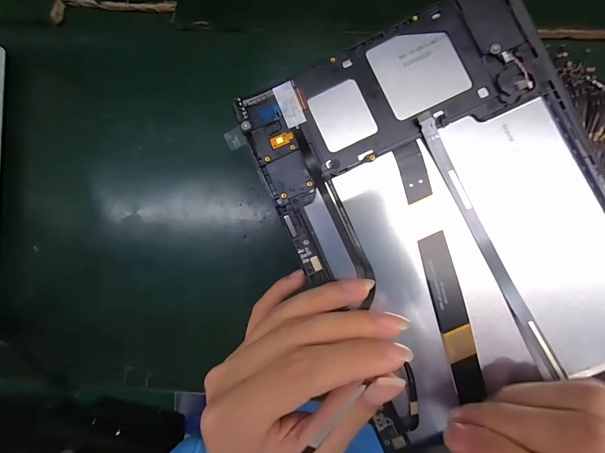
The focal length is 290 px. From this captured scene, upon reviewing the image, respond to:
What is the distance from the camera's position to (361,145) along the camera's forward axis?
0.151 m

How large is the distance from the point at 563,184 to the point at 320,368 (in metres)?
0.155

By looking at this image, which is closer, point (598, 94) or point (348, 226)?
point (348, 226)

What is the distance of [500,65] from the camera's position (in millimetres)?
145

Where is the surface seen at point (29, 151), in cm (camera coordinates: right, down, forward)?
(-28.2, -7.7, 29.4)

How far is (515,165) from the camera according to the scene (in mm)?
164

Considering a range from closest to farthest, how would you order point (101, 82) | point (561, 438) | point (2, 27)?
point (561, 438)
point (2, 27)
point (101, 82)

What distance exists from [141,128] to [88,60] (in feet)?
0.293

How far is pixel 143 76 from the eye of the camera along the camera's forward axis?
0.377 meters

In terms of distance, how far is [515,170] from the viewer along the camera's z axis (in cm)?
16.4

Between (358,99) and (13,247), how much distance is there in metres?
0.349

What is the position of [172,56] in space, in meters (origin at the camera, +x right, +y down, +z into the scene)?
(-0.177, -0.231, 0.389)

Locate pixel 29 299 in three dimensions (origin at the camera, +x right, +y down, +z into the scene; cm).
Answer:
(-27.7, 7.5, 29.2)

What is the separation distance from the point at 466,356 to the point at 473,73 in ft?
0.460

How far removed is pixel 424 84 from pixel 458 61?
2.0 cm

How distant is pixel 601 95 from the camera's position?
0.274 meters

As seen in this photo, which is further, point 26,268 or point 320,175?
point 26,268

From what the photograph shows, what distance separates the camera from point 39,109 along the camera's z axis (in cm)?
30.1

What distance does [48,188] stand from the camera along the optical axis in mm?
307

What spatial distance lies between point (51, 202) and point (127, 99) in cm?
15.8

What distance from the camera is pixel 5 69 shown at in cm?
27.4

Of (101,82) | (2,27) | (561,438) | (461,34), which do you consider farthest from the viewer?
(101,82)

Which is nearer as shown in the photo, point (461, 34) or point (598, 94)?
point (461, 34)
